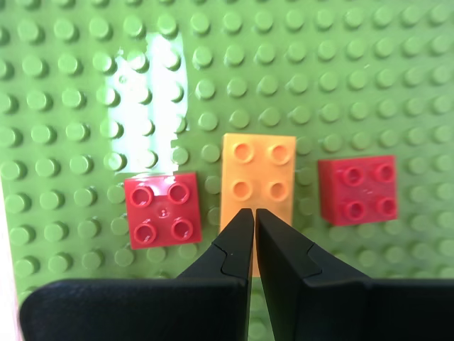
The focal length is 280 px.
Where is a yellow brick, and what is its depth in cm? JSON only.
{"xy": [259, 183], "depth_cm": 12.7}
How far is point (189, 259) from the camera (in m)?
0.152
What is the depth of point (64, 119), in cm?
14.3
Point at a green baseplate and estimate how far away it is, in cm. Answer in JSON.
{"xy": [397, 85], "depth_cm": 15.5}
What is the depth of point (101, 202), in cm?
14.8
